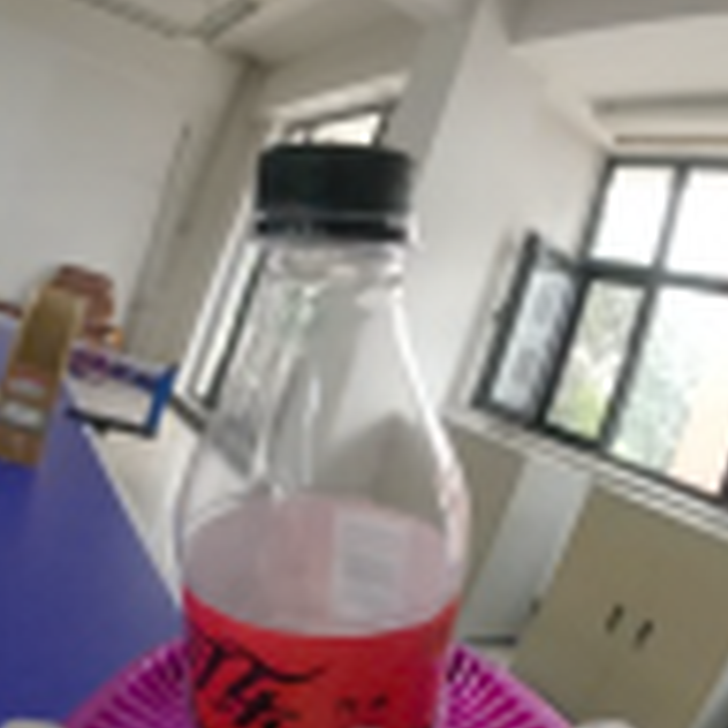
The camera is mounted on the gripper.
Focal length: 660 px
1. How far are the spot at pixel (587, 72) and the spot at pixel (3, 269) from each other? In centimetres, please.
541
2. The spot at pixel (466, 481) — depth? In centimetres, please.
300
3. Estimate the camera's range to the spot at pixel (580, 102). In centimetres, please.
387
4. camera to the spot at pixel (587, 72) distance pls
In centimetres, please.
344
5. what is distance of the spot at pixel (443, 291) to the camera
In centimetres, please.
358
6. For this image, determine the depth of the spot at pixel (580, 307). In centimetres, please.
431
